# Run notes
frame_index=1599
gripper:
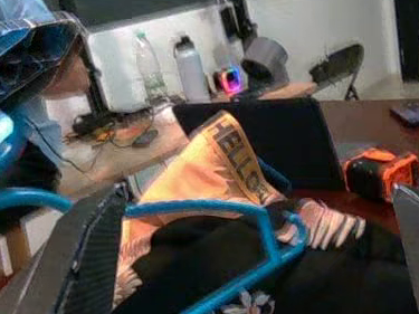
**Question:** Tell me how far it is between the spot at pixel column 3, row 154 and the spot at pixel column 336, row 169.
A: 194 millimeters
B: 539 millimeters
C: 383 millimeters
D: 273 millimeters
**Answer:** B

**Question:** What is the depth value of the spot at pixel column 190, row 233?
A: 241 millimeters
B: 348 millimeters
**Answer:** B

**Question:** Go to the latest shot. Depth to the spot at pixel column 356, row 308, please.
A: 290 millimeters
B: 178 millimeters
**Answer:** A

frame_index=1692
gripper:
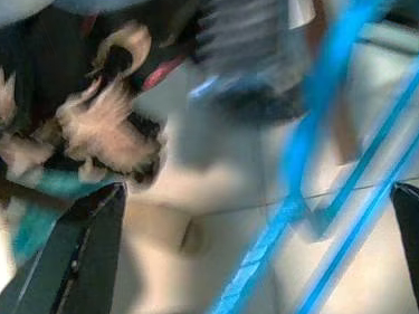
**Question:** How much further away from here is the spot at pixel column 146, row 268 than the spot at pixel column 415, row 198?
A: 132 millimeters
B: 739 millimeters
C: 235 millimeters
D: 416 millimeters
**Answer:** B

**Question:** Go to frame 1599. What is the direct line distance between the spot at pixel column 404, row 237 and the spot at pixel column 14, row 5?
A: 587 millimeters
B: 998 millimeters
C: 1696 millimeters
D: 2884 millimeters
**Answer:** B

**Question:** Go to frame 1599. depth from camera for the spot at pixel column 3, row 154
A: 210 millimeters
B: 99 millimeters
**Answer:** A

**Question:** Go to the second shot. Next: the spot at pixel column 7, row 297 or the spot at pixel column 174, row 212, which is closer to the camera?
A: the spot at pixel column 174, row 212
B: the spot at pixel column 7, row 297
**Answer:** B

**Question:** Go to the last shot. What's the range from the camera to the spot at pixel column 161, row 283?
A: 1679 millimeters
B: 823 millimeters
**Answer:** B

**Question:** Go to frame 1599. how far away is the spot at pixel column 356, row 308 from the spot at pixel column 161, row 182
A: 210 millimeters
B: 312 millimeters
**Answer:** A

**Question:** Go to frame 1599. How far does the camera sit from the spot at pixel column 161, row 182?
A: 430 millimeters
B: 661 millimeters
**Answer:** A

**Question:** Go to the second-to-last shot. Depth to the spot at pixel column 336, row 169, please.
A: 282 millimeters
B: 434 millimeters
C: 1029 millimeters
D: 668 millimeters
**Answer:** D

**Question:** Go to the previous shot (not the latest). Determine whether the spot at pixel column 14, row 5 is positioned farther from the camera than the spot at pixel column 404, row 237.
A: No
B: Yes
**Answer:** B

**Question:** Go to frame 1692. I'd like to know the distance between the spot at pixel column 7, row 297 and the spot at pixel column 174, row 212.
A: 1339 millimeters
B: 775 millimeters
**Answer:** B

